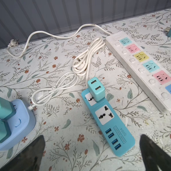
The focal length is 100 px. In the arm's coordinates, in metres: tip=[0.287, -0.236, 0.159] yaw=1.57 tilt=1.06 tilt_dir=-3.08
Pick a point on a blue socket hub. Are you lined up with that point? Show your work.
Blue socket hub: at (17, 125)
Spot straight below the gripper: (98, 148)
Gap right in the picture ≈ -0.193 m
Gap up in the picture ≈ 0.046 m
Picture right, in the arm's axes = (cos(yaw), sin(yaw)) = (cos(1.57), sin(1.57)) = (0.001, 1.000)
Picture up, in the arm's axes = (-sin(yaw), cos(yaw)) = (-1.000, 0.001)
Move = gap right × picture right + gap up × picture up = -0.193 × (0.001, 1.000) + 0.046 × (-1.000, 0.001) = (-0.046, -0.193) m
New position = tip + move = (0.287, -0.236) + (-0.046, -0.193) = (0.241, -0.429) m
Length of the move = √((-0.046)² + (-0.193)²) = 0.198 m
Lined up (within 0.02 m)? 0.198 ≥ 0.02, so no
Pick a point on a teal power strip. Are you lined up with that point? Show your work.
Teal power strip: at (110, 123)
Spot straight below the gripper: (98, 148)
Gap right in the picture ≈ 0.031 m
Gap up in the picture ≈ 0.044 m
Picture right, in the arm's axes = (cos(yaw), sin(yaw)) = (cos(1.57), sin(1.57)) = (0.001, 1.000)
Picture up, in the arm's axes = (-sin(yaw), cos(yaw)) = (-1.000, 0.001)
Move = gap right × picture right + gap up × picture up = 0.031 × (0.001, 1.000) + 0.044 × (-1.000, 0.001) = (-0.044, 0.031) m
New position = tip + move = (0.287, -0.236) + (-0.044, 0.031) = (0.243, -0.205) m
Length of the move = √((-0.044)² + 0.031²) = 0.054 m
Lined up (within 0.02 m)? 0.054 ≥ 0.02, so no
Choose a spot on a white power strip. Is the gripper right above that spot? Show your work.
White power strip: at (147, 69)
Spot straight below the gripper: (98, 148)
Gap right in the picture ≈ 0.151 m
Gap up in the picture ≈ 0.175 m
Picture right, in the arm's axes = (cos(yaw), sin(yaw)) = (cos(1.57), sin(1.57)) = (0.001, 1.000)
Picture up, in the arm's axes = (-sin(yaw), cos(yaw)) = (-1.000, 0.001)
Move = gap right × picture right + gap up × picture up = 0.151 × (0.001, 1.000) + 0.175 × (-1.000, 0.001) = (-0.175, 0.151) m
New position = tip + move = (0.287, -0.236) + (-0.175, 0.151) = (0.112, -0.085) m
Length of the move = √((-0.175)² + 0.151²) = 0.231 m
Lined up (within 0.02 m)? 0.231 ≥ 0.02, so no
